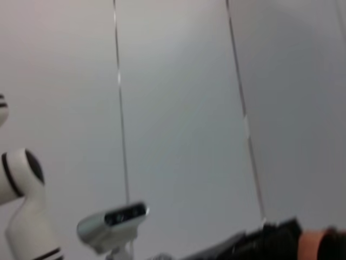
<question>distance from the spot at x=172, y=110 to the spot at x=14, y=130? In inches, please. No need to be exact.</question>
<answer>~16 in</answer>
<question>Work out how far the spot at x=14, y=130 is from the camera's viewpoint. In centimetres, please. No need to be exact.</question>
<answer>~80 cm</answer>
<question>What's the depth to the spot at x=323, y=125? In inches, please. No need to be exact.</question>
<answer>~30 in</answer>
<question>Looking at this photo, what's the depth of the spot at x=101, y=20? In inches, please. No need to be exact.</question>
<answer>~37 in</answer>
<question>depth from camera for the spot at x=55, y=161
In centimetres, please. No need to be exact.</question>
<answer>~81 cm</answer>
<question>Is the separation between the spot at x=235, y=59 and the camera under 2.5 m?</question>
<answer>yes</answer>
